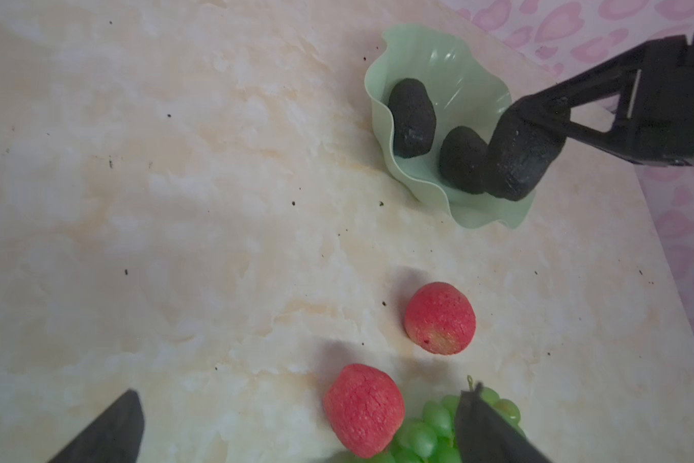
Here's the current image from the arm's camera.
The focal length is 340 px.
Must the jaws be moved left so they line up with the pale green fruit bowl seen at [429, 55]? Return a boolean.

false

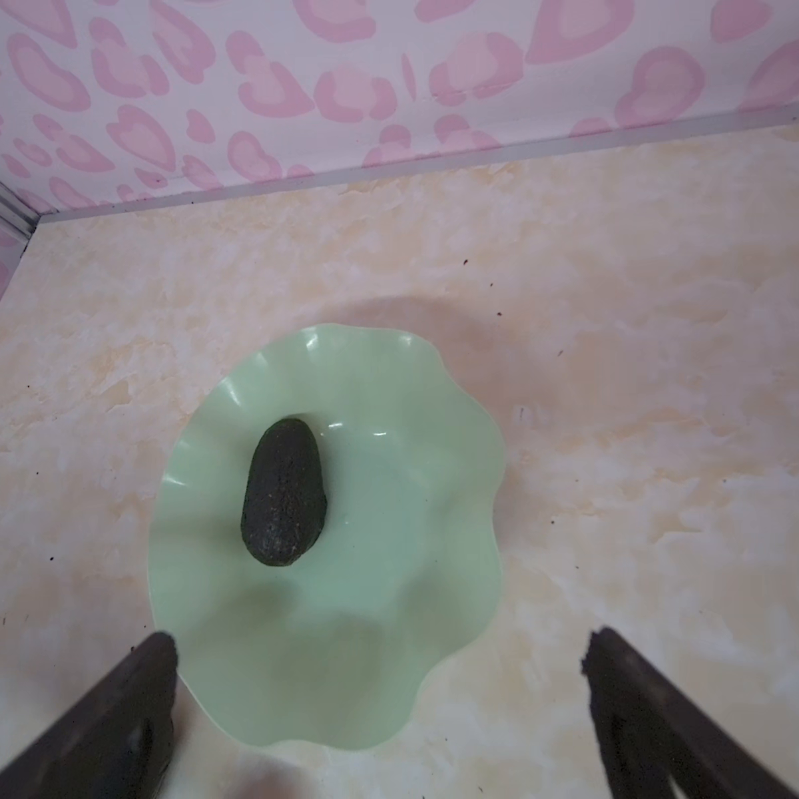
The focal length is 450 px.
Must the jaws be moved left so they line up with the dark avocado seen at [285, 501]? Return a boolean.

true

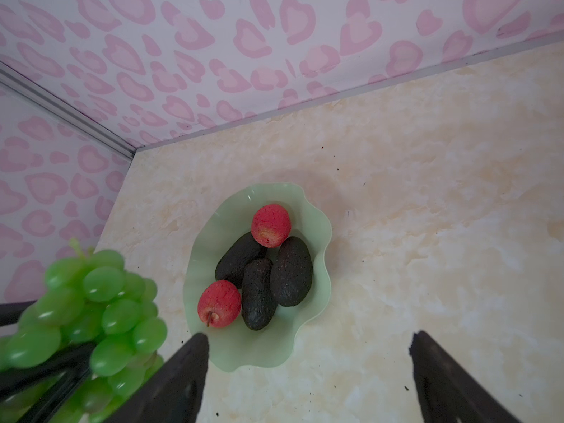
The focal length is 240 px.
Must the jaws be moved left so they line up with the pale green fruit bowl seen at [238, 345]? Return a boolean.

true

